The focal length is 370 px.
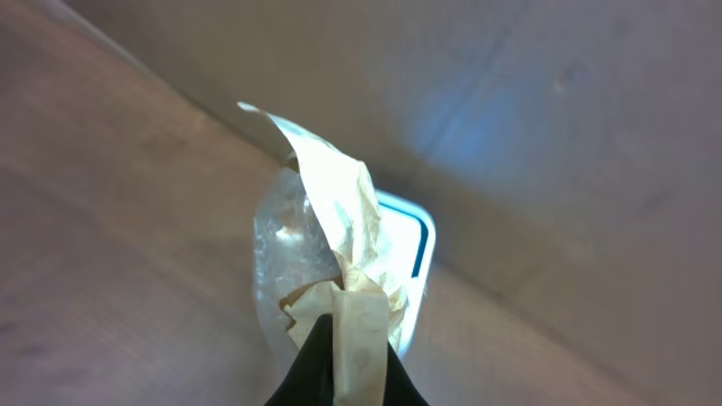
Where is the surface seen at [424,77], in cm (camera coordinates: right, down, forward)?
(4.9, -9.0, 26.6)

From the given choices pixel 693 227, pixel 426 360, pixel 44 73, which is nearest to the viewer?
pixel 693 227

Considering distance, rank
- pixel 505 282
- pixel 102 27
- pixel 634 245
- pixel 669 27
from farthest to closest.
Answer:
1. pixel 102 27
2. pixel 505 282
3. pixel 634 245
4. pixel 669 27

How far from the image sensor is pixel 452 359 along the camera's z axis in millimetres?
330

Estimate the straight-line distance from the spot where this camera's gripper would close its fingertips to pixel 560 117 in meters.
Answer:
0.211

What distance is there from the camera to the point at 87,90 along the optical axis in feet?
1.300

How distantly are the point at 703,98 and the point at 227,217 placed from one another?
1.168 feet

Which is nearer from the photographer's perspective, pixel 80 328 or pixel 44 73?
pixel 80 328

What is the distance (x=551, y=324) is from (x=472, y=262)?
102mm

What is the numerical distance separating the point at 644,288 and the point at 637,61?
0.188m

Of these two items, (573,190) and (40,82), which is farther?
(40,82)

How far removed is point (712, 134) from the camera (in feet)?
0.652

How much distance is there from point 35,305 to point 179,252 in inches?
4.15

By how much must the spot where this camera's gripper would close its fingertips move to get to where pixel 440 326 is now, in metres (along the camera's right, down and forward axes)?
(0.078, 0.083, 0.251)

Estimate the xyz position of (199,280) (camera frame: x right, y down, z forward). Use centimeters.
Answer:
(-13.7, 6.8, 31.6)

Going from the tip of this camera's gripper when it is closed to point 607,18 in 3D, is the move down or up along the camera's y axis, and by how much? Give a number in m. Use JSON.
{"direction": "up", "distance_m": 0.130}

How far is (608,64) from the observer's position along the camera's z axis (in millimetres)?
202

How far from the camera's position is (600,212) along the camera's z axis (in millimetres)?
263

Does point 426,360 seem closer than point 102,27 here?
Yes

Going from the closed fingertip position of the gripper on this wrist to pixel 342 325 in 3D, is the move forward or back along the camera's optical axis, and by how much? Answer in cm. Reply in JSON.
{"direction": "back", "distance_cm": 1.8}

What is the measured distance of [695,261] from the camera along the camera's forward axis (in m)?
0.251

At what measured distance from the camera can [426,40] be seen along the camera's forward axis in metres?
0.247

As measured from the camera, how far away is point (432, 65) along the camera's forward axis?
258mm

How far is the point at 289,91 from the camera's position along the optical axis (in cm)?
35.2

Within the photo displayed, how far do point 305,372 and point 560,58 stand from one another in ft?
0.745

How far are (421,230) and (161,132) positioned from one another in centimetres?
29.5

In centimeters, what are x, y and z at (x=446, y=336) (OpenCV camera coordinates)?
(8.3, 12.6, 34.1)
